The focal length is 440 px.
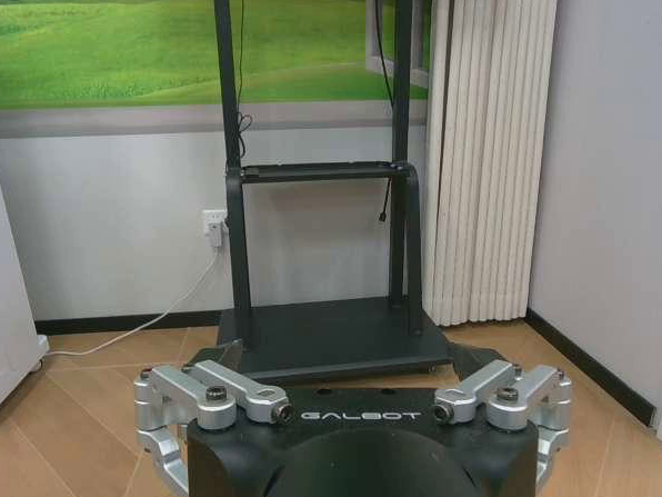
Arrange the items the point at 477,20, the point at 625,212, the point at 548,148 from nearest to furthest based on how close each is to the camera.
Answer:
the point at 625,212
the point at 477,20
the point at 548,148

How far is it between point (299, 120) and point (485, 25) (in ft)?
2.042

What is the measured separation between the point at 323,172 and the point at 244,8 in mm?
573

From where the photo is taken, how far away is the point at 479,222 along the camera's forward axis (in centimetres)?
144.8

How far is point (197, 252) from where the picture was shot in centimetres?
151.6

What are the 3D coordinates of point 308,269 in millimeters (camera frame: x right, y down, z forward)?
(-83, 77, 1584)

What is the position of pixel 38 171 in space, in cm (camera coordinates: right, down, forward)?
(-93.7, -24.6, 136.9)

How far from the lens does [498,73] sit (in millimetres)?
1311

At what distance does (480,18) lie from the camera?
126.1 centimetres

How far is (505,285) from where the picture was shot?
152.4cm

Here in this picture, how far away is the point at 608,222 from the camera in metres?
1.189

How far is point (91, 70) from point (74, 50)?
2.66 inches

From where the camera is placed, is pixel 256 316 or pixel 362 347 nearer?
pixel 362 347

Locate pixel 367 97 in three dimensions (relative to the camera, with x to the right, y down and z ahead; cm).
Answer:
(11.8, -49.5, 142.5)

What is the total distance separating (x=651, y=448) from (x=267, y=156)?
1.307m

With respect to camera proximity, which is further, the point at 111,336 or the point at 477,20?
the point at 111,336

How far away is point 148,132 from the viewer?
1375mm

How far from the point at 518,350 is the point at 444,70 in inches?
36.13

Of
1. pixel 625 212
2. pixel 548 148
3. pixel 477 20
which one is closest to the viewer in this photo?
pixel 625 212

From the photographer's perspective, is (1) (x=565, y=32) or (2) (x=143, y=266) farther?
(2) (x=143, y=266)

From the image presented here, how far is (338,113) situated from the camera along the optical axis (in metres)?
1.430

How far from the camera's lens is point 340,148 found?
1.467 m

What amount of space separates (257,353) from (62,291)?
2.554 ft
